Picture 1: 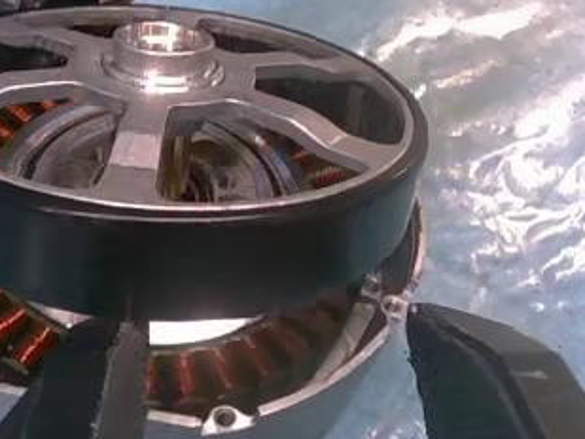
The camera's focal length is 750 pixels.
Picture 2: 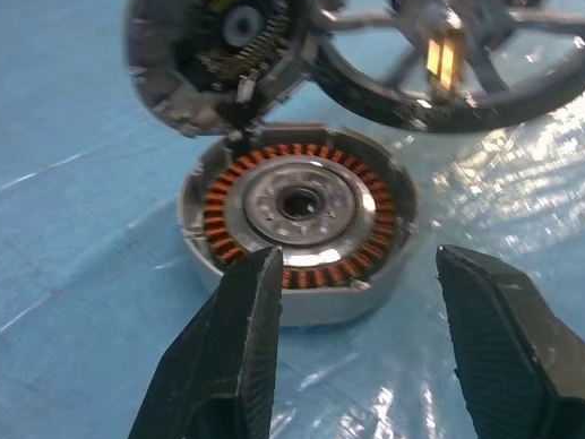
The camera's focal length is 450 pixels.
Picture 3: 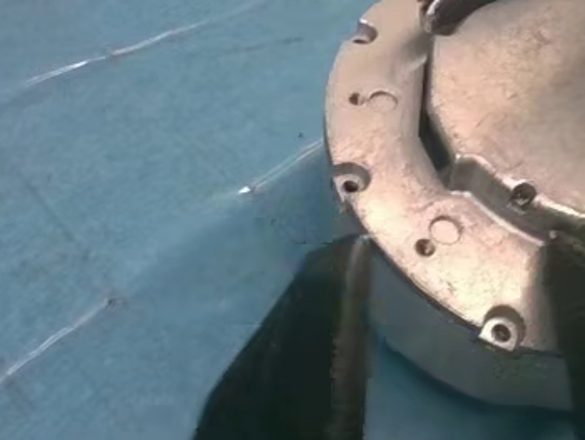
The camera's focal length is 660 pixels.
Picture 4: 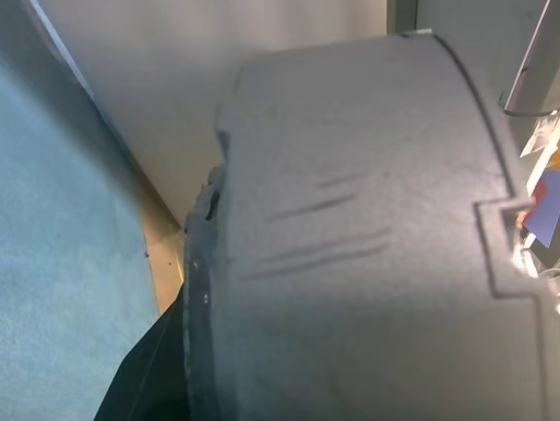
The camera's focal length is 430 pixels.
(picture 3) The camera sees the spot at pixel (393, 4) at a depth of 13.3 centimetres.
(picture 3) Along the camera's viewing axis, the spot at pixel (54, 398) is 13.0 centimetres out.
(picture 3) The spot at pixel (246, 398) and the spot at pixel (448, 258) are 4.2 centimetres apart.
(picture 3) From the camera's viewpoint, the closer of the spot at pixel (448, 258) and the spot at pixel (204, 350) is the spot at pixel (448, 258).
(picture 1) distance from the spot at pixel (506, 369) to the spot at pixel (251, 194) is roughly 5.0 centimetres
